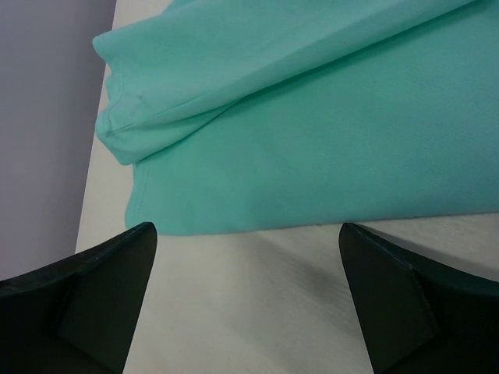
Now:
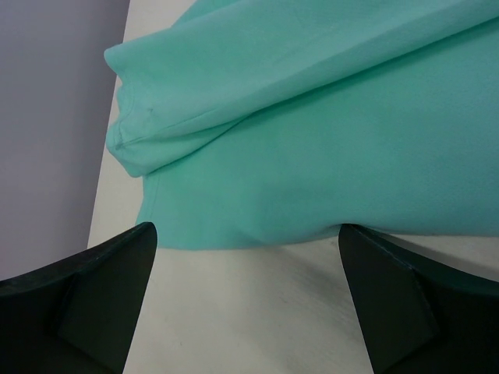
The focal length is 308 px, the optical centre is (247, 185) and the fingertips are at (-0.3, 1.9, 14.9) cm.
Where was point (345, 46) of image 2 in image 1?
[330, 32]
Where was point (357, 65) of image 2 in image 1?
[341, 51]
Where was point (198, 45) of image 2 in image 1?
[186, 33]
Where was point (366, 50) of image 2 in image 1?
[350, 36]
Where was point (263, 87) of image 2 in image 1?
[250, 73]
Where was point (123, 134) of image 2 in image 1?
[113, 121]
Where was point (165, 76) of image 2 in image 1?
[154, 64]
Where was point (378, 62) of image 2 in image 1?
[361, 48]
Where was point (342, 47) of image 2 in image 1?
[327, 33]
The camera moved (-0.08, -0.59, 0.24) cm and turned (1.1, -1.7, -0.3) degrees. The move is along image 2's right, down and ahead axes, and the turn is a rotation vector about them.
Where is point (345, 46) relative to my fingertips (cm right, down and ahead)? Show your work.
In image 1: (330, 32)
Lens distortion: small
Corrected for the turn = (330, 32) rotated by (-1.1, 1.7, 0.3) degrees = (340, 39)
Disparity in y = 39 - 46 = -7 px, too small to triangulate
Depth ≈ 14.3 cm
Right of the camera ≈ 4.6 cm
Down from the camera ≈ -6.6 cm
Offset = (right, down, depth) - fingertips = (4.6, -6.6, 14.3) - (-0.3, 1.9, 14.9) = (4.9, -8.5, -0.6) cm
Would the fingertips close on that exact spot? no
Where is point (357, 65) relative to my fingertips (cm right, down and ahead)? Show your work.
In image 1: (341, 51)
Lens distortion: small
Corrected for the turn = (341, 51) rotated by (-1.1, 1.7, 0.3) degrees = (351, 57)
Disparity in y = 57 - 65 = -8 px, too small to triangulate
Depth ≈ 14.3 cm
Right of the camera = (x - centre x) * depth / focal length = (357 - 247) * 14.3 / 308 = 5.1 cm
Down from the camera = (y - centre y) * depth / focal length = (65 - 185) * 14.3 / 308 = -5.6 cm
Offset = (right, down, depth) - fingertips = (5.1, -5.6, 14.3) - (-0.3, 1.9, 14.9) = (5.4, -7.5, -0.6) cm
Would the fingertips close on that exact spot? no
